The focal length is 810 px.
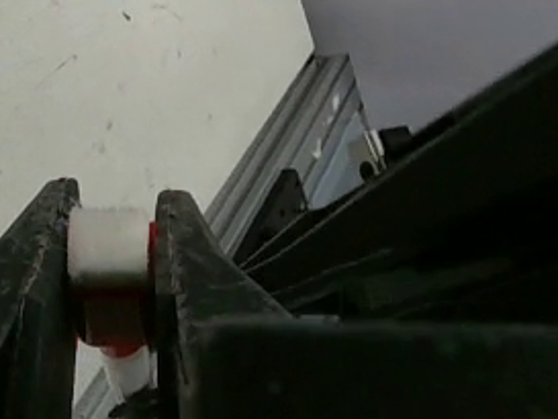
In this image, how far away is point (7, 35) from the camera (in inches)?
15.27

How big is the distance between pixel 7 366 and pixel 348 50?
781 mm

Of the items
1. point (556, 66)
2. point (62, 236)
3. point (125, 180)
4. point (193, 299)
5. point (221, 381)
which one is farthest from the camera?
point (125, 180)

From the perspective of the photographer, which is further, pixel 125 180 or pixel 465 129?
pixel 125 180

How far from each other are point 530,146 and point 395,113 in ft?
2.33

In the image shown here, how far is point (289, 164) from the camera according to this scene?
705mm

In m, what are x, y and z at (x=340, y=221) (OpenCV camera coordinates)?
(0.012, 0.002, 0.170)

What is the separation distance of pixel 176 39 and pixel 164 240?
447 mm

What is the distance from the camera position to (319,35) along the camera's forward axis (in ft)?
2.69

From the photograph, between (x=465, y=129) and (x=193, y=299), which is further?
(x=465, y=129)

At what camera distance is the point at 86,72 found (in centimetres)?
44.8

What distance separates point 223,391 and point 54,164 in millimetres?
406

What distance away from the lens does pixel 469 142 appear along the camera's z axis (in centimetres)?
16.2

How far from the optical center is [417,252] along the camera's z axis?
0.556 ft

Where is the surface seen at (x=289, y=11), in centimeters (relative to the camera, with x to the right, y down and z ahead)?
(0.9, -17.9, 72.2)

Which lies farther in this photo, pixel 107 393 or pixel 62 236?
pixel 62 236

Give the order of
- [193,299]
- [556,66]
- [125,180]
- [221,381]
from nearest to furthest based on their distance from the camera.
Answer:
1. [221,381]
2. [193,299]
3. [556,66]
4. [125,180]

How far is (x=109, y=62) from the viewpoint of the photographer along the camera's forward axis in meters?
0.47

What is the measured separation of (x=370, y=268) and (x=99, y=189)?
0.31 m

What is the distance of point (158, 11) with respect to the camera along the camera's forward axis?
52.1 centimetres

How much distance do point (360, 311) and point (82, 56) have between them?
0.32m

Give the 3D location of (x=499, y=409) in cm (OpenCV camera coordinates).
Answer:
(0.9, 0.8, 3.6)

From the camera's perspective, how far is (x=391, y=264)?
0.559ft
